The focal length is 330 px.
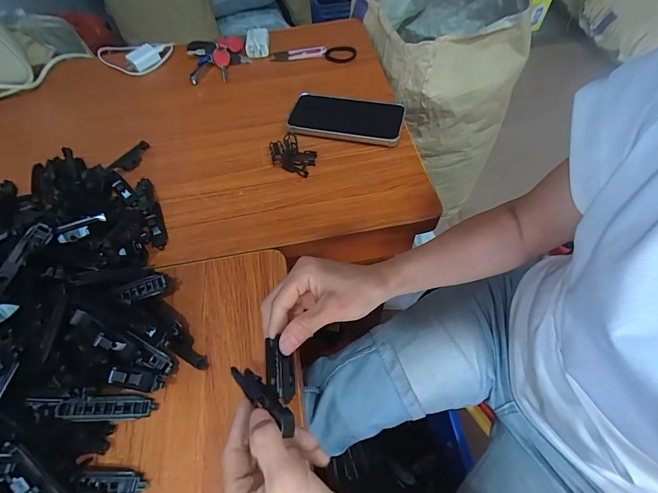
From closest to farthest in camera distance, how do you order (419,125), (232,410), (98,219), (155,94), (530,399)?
(232,410)
(530,399)
(98,219)
(155,94)
(419,125)

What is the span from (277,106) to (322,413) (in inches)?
18.16

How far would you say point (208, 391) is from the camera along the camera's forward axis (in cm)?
32.1

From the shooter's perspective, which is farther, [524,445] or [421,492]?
[421,492]

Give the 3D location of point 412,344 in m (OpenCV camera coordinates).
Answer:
(0.108, 0.128, 0.435)

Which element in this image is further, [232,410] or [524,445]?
[524,445]

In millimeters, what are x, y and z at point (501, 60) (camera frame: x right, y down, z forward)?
(306, -332, 594)

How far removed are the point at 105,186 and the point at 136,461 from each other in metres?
0.327

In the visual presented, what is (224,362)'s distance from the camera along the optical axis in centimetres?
33.0

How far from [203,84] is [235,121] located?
4.58 inches

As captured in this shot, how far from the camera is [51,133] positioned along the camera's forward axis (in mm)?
594

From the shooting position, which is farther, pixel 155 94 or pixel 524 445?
pixel 155 94

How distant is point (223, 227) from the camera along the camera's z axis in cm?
41.9

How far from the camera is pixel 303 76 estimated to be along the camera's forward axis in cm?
57.0

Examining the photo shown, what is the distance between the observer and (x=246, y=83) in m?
0.570

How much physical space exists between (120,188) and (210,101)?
8.18 inches

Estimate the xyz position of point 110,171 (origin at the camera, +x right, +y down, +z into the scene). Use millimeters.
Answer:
(-299, -103, 457)

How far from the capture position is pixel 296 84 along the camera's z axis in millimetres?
564

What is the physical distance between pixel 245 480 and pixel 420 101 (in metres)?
0.599

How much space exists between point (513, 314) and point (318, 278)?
27.7cm

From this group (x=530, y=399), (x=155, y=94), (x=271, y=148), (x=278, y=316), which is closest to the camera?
(x=278, y=316)

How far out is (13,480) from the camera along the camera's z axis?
0.230 m

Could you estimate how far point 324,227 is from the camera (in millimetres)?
410
